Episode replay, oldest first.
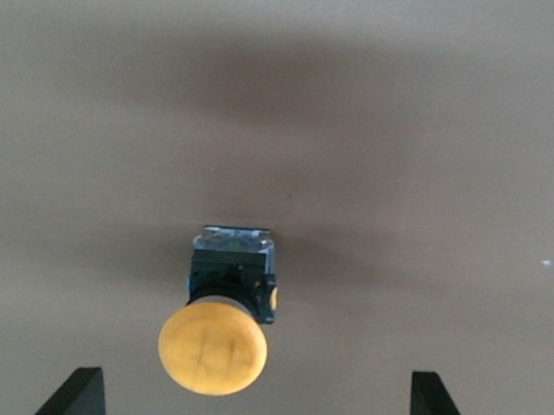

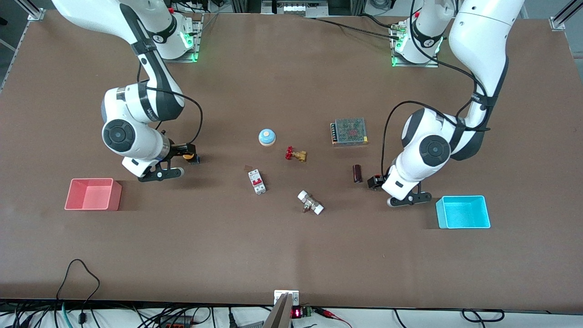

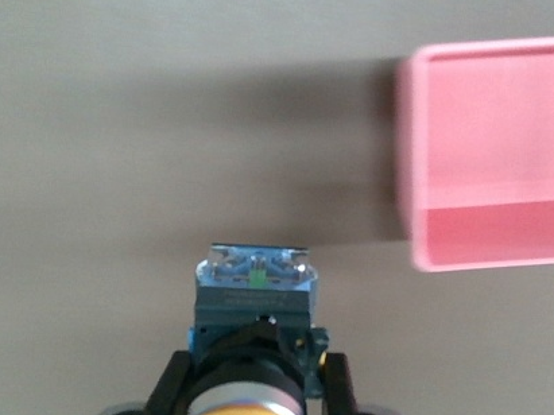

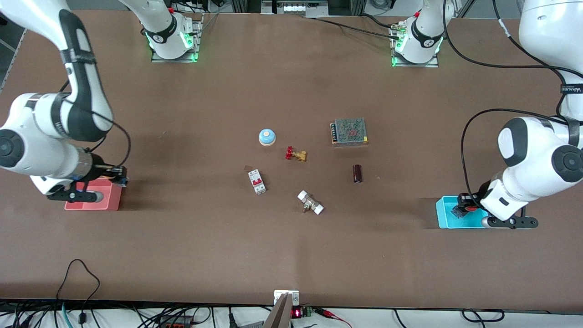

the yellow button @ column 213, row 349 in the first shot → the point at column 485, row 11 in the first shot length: 6.9 inches
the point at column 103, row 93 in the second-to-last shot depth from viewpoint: 11.9 inches
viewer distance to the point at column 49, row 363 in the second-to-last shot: 14.0 inches
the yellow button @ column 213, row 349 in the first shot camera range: 7.3 inches
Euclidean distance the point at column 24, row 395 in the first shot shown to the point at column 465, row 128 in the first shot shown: 10.8 inches
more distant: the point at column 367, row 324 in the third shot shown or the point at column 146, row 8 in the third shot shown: the point at column 367, row 324 in the third shot shown
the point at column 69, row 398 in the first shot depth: 5.3 inches
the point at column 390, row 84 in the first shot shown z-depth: 8.9 inches
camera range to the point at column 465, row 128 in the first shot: 9.1 inches
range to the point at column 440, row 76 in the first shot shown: 8.8 inches
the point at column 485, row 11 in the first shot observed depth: 8.4 inches
